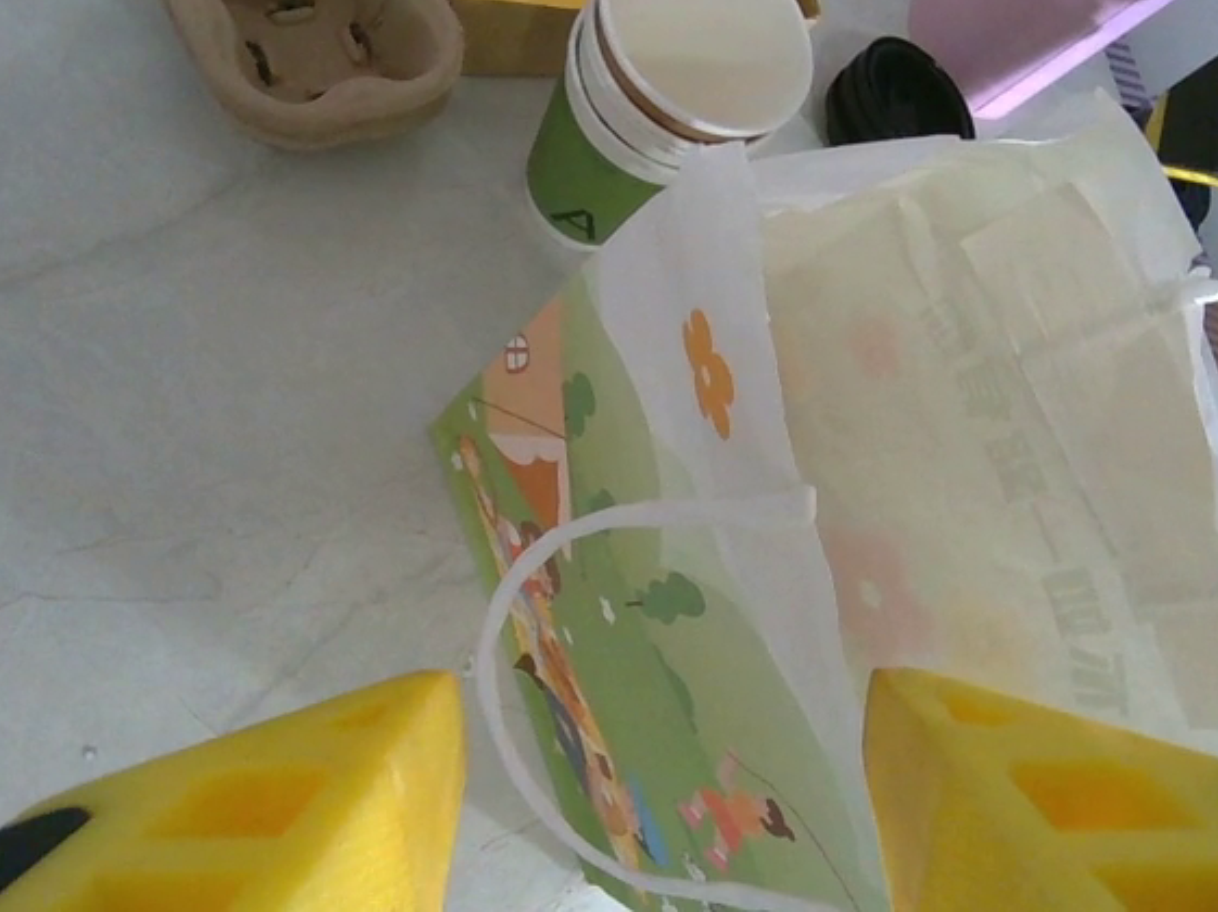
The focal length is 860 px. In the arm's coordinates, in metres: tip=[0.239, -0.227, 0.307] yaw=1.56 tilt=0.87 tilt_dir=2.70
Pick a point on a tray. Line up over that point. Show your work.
Tray: pixel (398, 44)
Going straight down, the gripper lands at: (338, 682)
Error right in the image ≈ -0.009 m, after correcting for the viewing angle (in raw pixels, the point is right of the landing spot)
Error up in the image ≈ 0.266 m
Image right, in the arm's axes = (cos(yaw), sin(yaw)) = (cos(1.56), sin(1.56)) = (0.011, 1.000)
Image up, in the arm's axes = (-sin(yaw), cos(yaw)) = (-1.000, 0.011)
Move = error right × image right + error up × image up = -0.009 × (0.011, 1.000) + 0.266 × (-1.000, 0.011) = (-0.266, -0.006) m
Goal = tip + move = (0.239, -0.227) + (-0.266, -0.006) = (-0.027, -0.233) m
Distance to move = √((-0.266)² + (-0.006)²) = 0.266 m
Already lined up (within 0.02 m)? 0.266 ≥ 0.02, so no
